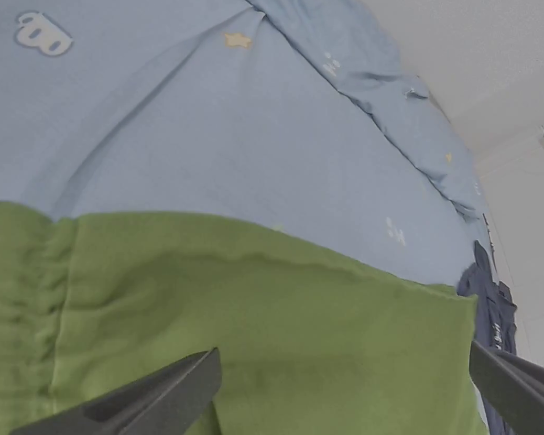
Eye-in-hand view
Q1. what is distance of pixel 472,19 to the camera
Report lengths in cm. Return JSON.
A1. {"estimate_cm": 93}

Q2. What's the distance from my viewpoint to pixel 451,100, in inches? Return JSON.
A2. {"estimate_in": 52}

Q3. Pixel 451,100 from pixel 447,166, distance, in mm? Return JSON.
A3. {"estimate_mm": 1173}

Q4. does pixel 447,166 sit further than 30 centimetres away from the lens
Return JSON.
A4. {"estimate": true}

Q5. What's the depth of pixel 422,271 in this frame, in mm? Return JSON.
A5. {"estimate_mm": 343}

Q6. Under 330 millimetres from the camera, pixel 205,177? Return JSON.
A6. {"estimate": true}

